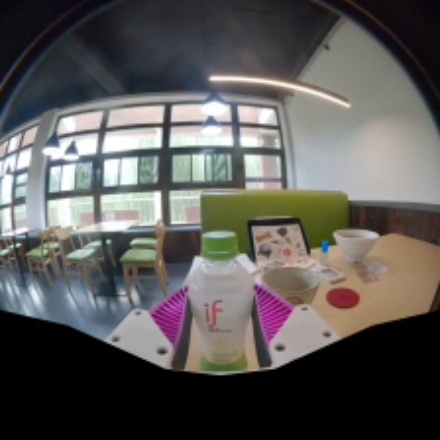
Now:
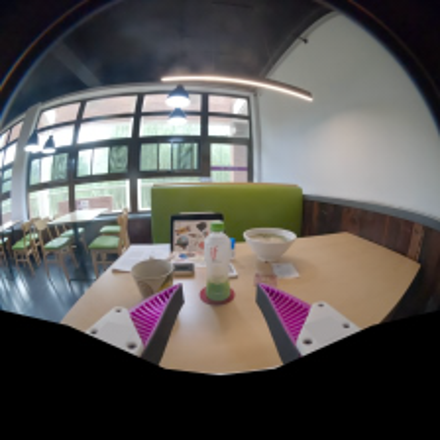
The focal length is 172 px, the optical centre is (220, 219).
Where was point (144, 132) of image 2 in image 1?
[174, 143]
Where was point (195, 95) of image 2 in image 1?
[225, 104]
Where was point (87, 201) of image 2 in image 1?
[112, 213]
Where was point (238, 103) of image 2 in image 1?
[265, 113]
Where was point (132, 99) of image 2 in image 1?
[159, 109]
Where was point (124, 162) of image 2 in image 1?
[155, 173]
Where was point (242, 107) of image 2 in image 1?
[269, 117]
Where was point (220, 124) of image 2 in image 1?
[250, 135]
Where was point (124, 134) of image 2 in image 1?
[154, 144]
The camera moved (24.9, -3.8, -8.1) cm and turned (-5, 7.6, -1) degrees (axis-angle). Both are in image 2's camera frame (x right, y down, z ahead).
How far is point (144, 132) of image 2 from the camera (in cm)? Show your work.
Same point in image 1: (174, 143)
Lens distortion: too large to triangulate
Depth by eye ≈ 274.2 cm
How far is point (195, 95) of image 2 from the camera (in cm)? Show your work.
Same point in image 1: (225, 104)
Lens distortion: too large to triangulate
Depth by eye ≈ 284.4 cm
